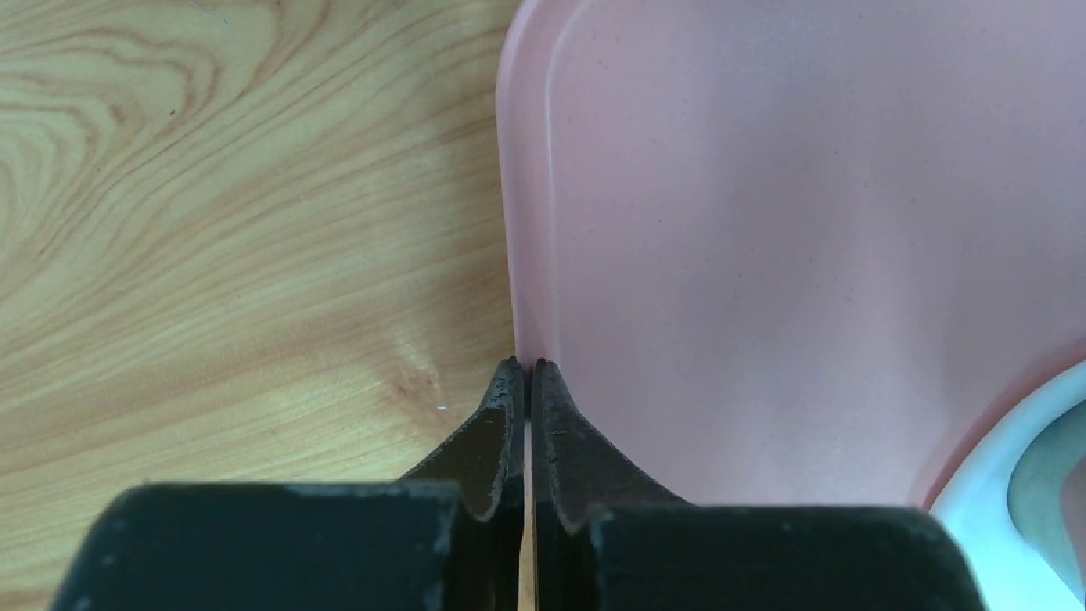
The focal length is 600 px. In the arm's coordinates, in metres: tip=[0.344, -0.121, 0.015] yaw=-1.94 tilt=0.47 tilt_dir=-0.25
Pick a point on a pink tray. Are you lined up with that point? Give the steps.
Pink tray: pixel (808, 139)
Where the gripper would land: (531, 360)
Offset right in the picture ≈ 0.058 m
Offset up in the picture ≈ 0.057 m
Picture right, in the arm's axes = (cos(yaw), sin(yaw)) = (cos(-1.94), sin(-1.94)) = (-0.361, -0.933)
Picture up, in the arm's axes = (-sin(yaw), cos(yaw)) = (0.933, -0.361)
Move = offset right × picture right + offset up × picture up = 0.058 × (-0.361, -0.933) + 0.057 × (0.933, -0.361) = (0.032, -0.075) m
Target = tip + move = (0.344, -0.121) + (0.032, -0.075) = (0.376, -0.196) m
Length of the move = √(0.032² + (-0.075)²) = 0.082 m
Lined up (within 0.02 m)? 0.082 ≥ 0.02, so no
